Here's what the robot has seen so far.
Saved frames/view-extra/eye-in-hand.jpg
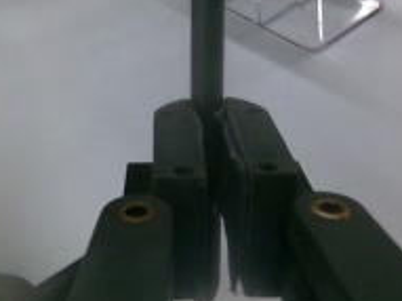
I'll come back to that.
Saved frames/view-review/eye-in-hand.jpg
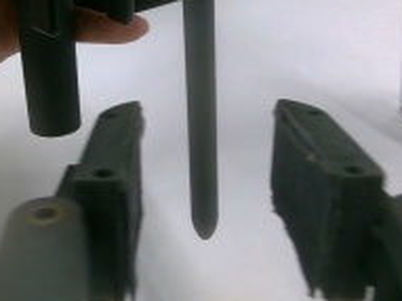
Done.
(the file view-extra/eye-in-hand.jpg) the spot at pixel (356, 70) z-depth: 9 inches
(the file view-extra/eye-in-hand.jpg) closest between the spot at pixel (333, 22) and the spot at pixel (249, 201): The spot at pixel (249, 201)
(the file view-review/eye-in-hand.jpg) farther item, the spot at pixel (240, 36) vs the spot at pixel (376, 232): The spot at pixel (240, 36)
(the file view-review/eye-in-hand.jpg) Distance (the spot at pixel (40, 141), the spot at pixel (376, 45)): 10 inches
